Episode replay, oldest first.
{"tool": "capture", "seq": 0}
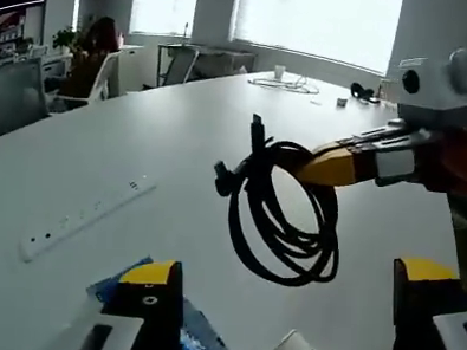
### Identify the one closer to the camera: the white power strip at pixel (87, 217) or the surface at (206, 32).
The white power strip at pixel (87, 217), by the look of it.

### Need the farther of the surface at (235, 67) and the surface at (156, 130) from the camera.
The surface at (235, 67) is farther.

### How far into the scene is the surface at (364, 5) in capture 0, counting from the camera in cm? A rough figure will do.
It's 162 centimeters away.

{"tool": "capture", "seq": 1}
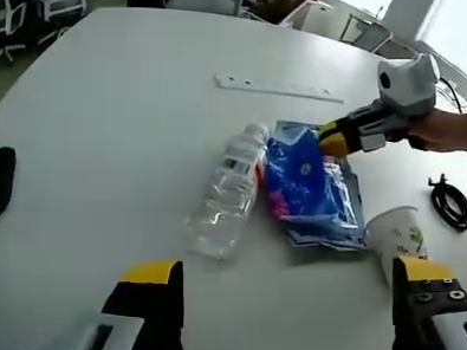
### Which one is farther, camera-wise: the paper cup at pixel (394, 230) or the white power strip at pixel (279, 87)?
The white power strip, it's more distant.

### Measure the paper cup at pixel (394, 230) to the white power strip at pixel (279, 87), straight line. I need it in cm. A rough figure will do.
I'd say 38 centimeters.

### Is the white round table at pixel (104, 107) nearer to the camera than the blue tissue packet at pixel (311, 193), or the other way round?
The blue tissue packet is nearer the lens.

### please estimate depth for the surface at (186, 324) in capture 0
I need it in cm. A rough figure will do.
That's 24 centimeters.

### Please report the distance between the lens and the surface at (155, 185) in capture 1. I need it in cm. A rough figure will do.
Around 28 centimeters.

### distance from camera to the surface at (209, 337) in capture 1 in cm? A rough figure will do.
Approximately 18 centimeters.

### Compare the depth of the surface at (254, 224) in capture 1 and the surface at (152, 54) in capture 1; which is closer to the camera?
Closer: the surface at (254, 224) in capture 1

